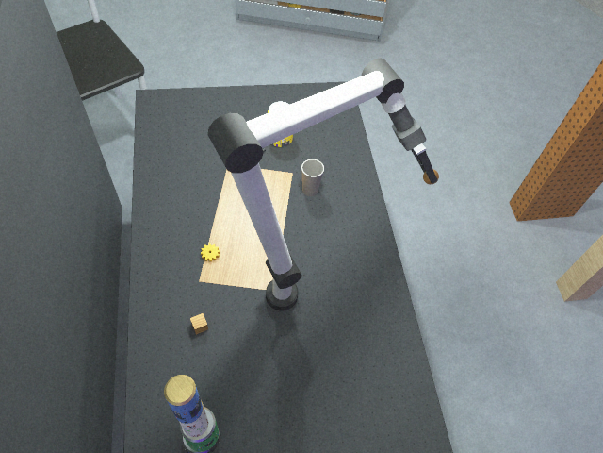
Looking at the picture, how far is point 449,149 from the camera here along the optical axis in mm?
2774

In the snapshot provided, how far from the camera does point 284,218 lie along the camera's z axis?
1627 mm

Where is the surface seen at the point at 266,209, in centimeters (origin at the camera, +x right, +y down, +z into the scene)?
(-6.9, -3.2, 104.7)

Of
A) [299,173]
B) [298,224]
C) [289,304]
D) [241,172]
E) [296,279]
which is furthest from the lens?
[299,173]

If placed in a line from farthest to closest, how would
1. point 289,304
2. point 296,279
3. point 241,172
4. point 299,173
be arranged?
point 299,173 > point 289,304 > point 296,279 > point 241,172

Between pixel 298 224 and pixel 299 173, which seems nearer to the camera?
pixel 298 224

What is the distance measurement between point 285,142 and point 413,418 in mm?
930

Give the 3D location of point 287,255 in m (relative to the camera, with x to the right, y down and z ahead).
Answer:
(-0.032, 0.067, 1.264)

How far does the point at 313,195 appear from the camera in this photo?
1678 mm

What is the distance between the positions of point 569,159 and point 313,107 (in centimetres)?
160.5

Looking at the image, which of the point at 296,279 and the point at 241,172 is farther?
the point at 296,279

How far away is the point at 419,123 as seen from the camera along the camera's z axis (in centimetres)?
286.5

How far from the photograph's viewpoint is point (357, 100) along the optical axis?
1084 mm

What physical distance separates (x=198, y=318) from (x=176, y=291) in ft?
0.40

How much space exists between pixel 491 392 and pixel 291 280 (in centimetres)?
119.1

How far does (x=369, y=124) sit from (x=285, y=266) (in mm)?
1723

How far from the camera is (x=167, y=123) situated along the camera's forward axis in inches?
71.17

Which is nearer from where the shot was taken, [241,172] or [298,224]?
[241,172]

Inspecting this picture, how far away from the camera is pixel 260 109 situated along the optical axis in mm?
1871

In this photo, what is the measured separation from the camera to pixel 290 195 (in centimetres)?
167.6

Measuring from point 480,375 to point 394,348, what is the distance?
88.5 cm

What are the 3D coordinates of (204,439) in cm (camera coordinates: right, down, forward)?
(-20.3, 44.7, 114.0)

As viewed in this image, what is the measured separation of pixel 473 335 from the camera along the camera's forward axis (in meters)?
2.21
